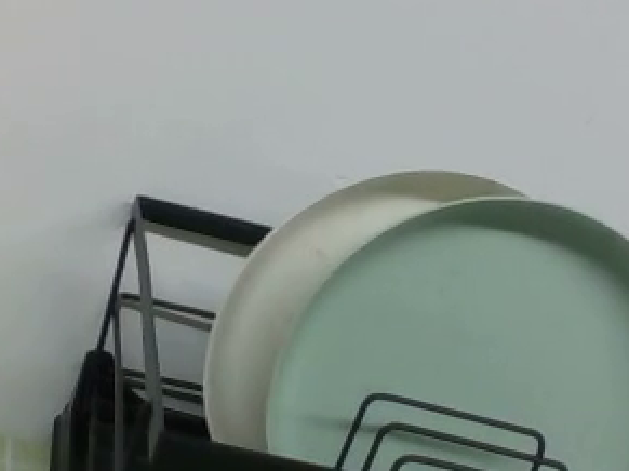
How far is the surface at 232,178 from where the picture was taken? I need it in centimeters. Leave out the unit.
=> 68.8
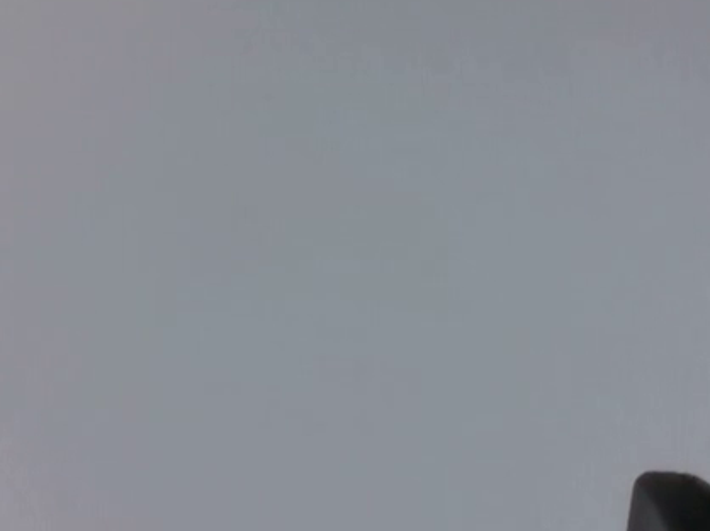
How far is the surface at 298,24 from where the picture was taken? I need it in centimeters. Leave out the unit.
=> 50.1
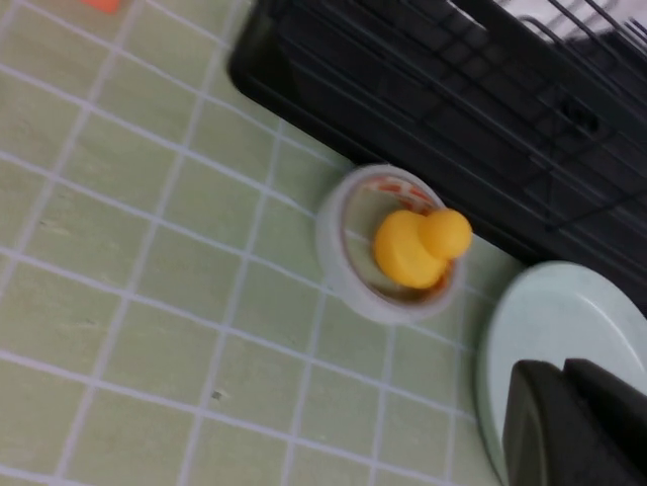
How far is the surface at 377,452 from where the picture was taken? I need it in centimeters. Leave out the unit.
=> 32.3
